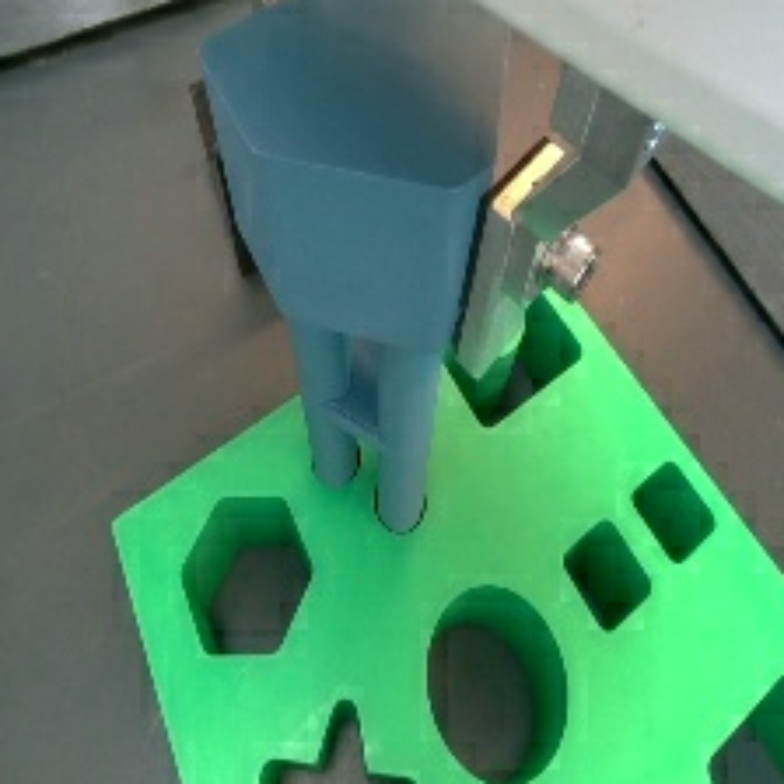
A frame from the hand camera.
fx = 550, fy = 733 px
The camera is 27.0 cm above the table.
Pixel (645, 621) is 4.8 cm above the table.
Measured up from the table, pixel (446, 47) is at 19.0 cm.
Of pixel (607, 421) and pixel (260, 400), pixel (260, 400) is lower.
